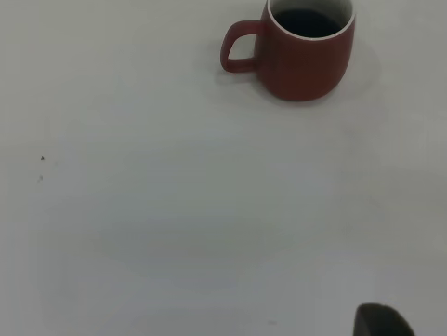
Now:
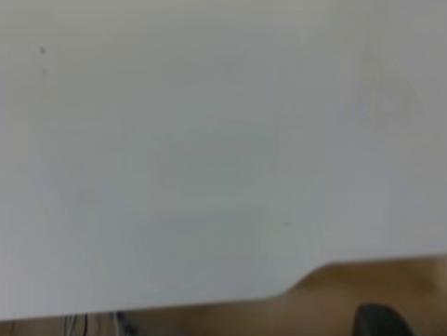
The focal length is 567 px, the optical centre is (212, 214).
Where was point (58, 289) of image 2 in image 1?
out of view
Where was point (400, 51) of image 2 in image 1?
[376, 170]
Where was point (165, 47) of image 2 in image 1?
[158, 158]
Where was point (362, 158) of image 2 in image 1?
[345, 263]
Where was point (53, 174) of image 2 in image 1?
[37, 269]
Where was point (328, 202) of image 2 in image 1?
[313, 304]
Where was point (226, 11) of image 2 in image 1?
[215, 131]
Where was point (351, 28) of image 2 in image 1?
[330, 149]
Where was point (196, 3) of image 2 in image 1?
[189, 123]
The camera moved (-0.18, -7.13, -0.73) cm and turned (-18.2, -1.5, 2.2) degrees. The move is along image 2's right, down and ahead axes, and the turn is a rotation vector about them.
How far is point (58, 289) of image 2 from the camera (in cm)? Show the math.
Same point in image 1: out of view, so can't triangulate
Depth ≈ 49.4 cm
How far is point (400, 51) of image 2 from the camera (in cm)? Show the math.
Same point in image 1: (376, 170)
Lens distortion: small
Without the rotation = (376, 170) rotated by (18.2, 1.5, -2.2) degrees = (401, -31)
Shift in y = -31 - 51 = -82 px
Pixels from centre = -31 - 214 = -245 px
Depth = (focal length · move down - pixels from centre · move ahead) / shift = (567 · (-7.13) - (-245) · (-0.73)) / (-82) = (-4042.71 - 178.85) / (-82) = -4221.56 / (-82) = 51.5 cm
